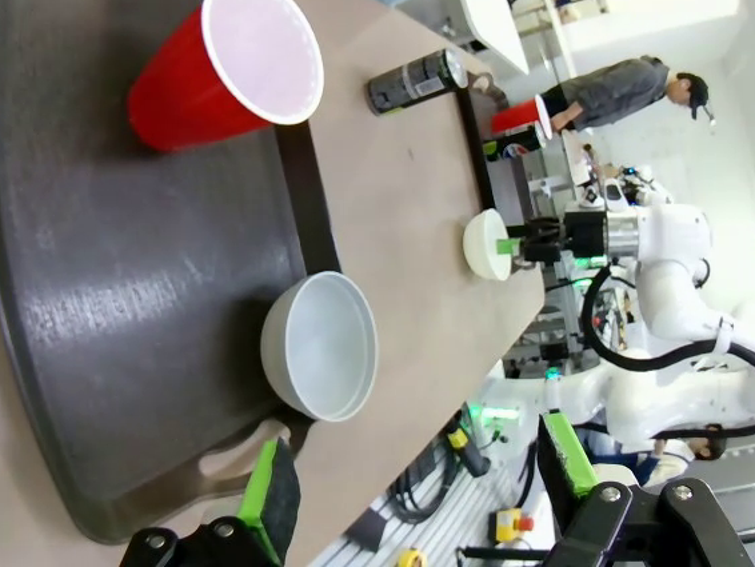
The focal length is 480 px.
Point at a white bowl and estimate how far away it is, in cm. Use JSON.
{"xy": [318, 340], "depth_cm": 40.5}
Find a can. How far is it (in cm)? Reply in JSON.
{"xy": [436, 74], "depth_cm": 51.3}
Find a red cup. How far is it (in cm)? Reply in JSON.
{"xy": [211, 63], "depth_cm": 21.8}
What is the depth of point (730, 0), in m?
2.804
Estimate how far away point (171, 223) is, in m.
0.314
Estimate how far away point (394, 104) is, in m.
0.560
